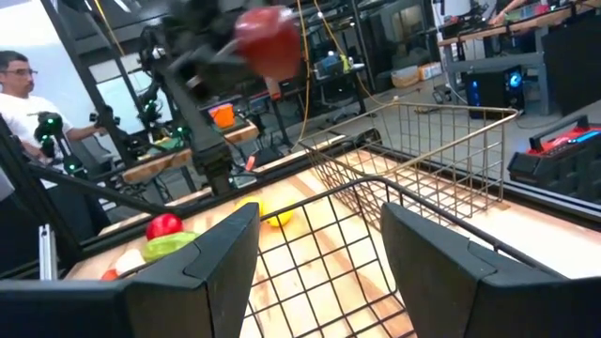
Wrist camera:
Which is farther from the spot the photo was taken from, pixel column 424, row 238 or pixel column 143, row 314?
Pixel column 424, row 238.
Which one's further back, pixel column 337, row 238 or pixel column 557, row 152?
Pixel column 557, row 152.
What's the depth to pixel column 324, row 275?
389 millimetres.
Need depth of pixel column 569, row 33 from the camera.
2612 millimetres.
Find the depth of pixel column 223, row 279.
68 millimetres.
